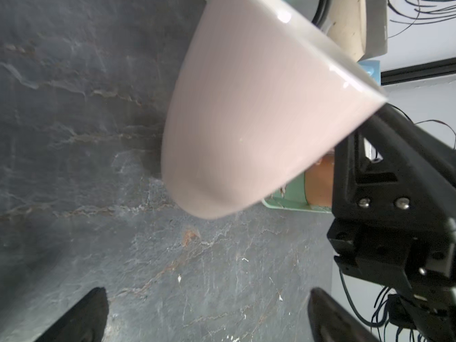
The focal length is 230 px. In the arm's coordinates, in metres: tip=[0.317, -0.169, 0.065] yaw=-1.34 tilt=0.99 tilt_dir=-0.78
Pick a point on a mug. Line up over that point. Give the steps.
Mug: at (254, 112)
Spot straight below the gripper: (120, 261)
Error right in the picture: about 0.000 m
Error up in the picture: about 0.069 m
Picture right, in the arm's axes = (cos(yaw), sin(yaw)) = (cos(-1.34), sin(-1.34)) = (0.229, -0.973)
Picture up, in the arm's axes = (-sin(yaw), cos(yaw)) = (0.973, 0.229)
Move = error right * picture right + error up * picture up = 0.000 * (0.229, -0.973) + 0.069 * (0.973, 0.229) = (0.067, 0.016) m
New position = tip + move = (0.317, -0.169) + (0.067, 0.016) = (0.384, -0.153) m
Length of the move = sqrt(0.067^2 + 0.016^2) = 0.069 m
Lined up to begin with (within 0.02 m)? 0.069 >= 0.02, so no
